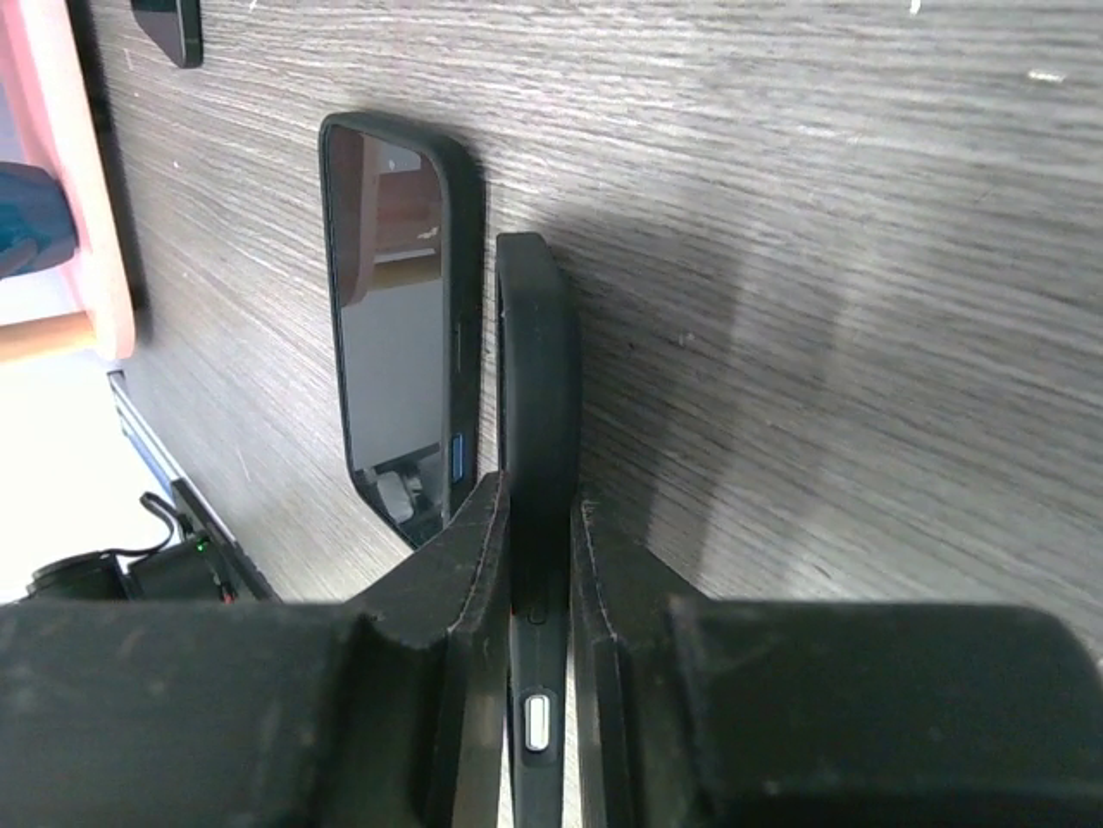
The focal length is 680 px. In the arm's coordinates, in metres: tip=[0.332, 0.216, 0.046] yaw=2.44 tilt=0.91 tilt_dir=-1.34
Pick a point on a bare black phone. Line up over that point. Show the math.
Bare black phone: at (404, 197)
Where the gripper would land: (638, 450)
Gap right in the image ≈ -0.081 m
Gap up in the image ≈ 0.057 m
Image right, in the arm's axes = (cos(yaw), sin(yaw)) = (cos(2.44), sin(2.44)) = (-0.764, 0.645)
Image up, in the arm's axes = (-sin(yaw), cos(yaw)) = (-0.645, -0.764)
Move = gap right × image right + gap up × image up = -0.081 × (-0.764, 0.645) + 0.057 × (-0.645, -0.764) = (0.025, -0.096) m
Goal = tip + move = (0.332, 0.216) + (0.025, -0.096) = (0.357, 0.120) m
Length of the move = √(0.025² + (-0.096)²) = 0.099 m
Lined up to begin with (within 0.02 m)? 0.099 ≥ 0.02, so no
